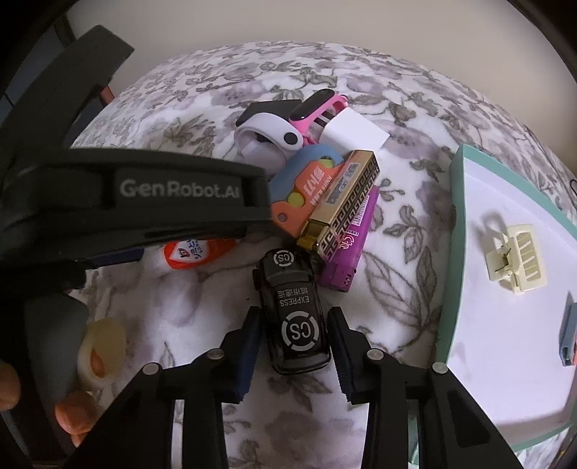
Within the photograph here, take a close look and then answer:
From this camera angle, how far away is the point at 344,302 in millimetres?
128

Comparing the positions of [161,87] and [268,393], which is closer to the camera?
[268,393]

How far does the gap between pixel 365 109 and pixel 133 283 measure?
0.274 m

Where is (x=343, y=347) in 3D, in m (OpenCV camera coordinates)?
(0.021, 0.039, 0.086)

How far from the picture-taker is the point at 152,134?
0.223m

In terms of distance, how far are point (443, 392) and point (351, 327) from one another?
0.240 ft

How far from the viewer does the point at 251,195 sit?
70 millimetres

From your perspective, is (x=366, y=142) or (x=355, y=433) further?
(x=366, y=142)

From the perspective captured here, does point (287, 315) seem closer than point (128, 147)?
Yes

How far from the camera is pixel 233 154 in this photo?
0.182 metres

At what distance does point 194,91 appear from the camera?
25.7 cm

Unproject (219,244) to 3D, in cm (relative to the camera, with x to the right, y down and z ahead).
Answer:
(-4.6, -0.6, 13.2)

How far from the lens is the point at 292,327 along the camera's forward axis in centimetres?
10.3

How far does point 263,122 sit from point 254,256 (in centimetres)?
9.1

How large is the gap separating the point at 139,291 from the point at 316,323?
0.139 meters

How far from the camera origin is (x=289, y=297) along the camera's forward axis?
4.30 inches

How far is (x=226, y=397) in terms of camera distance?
0.210 feet
